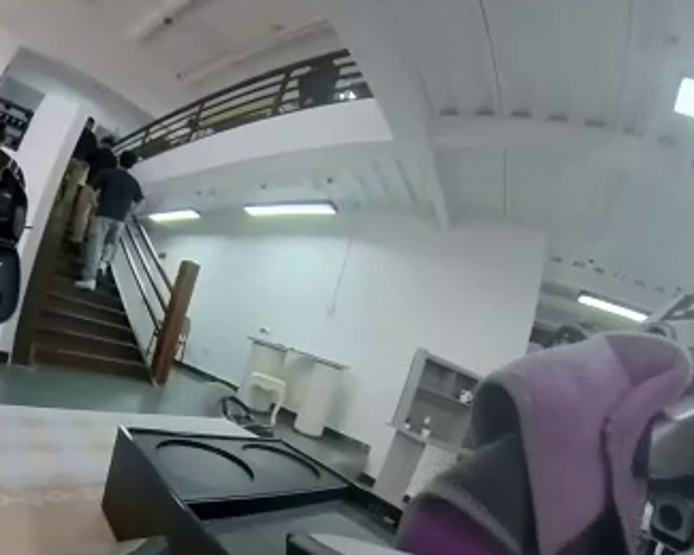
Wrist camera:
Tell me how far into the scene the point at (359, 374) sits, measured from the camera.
The camera is 3.15 metres from the point at (359, 374).
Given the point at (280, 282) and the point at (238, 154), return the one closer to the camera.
The closer one is the point at (238, 154).
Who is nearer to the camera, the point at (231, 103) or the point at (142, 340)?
Looks like the point at (142, 340).
